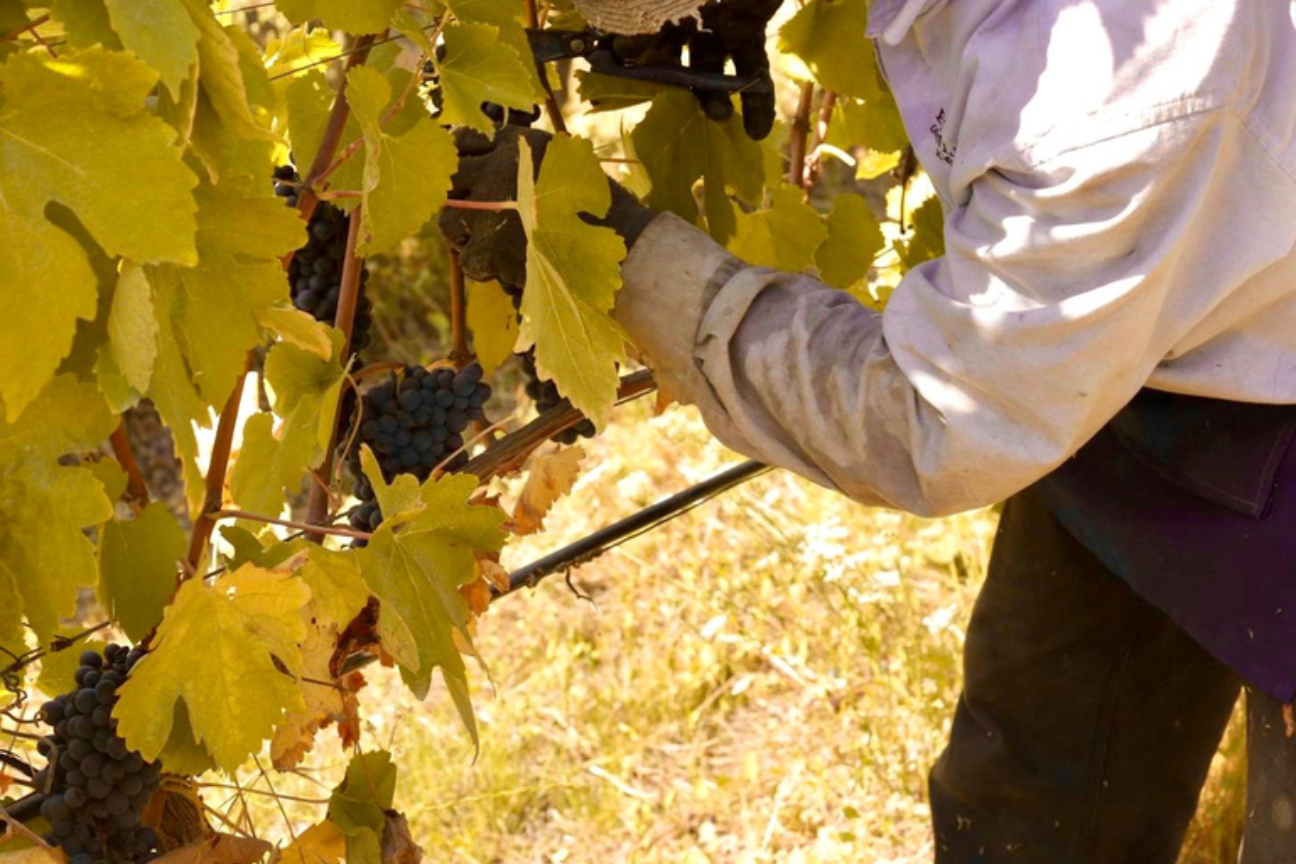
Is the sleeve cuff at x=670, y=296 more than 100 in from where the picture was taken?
no
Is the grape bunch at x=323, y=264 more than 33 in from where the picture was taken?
yes
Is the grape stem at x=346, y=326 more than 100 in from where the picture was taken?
no
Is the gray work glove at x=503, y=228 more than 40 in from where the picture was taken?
yes
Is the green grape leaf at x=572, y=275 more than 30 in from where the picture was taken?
yes
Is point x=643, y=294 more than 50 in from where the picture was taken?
yes
